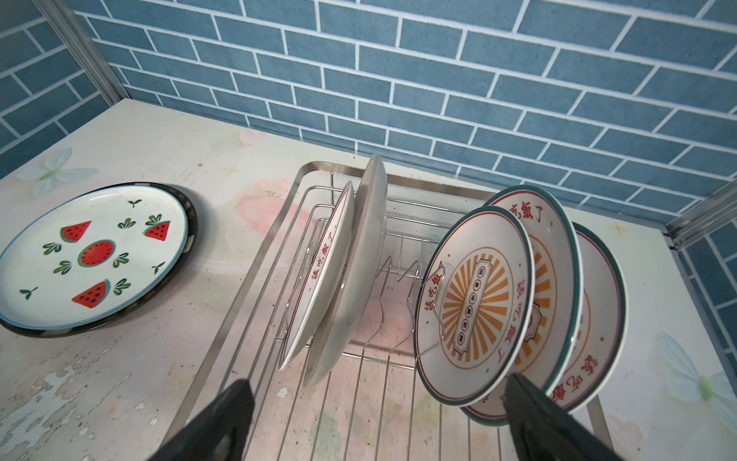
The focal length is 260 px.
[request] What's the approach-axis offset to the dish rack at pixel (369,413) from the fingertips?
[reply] Something like 11.5cm.
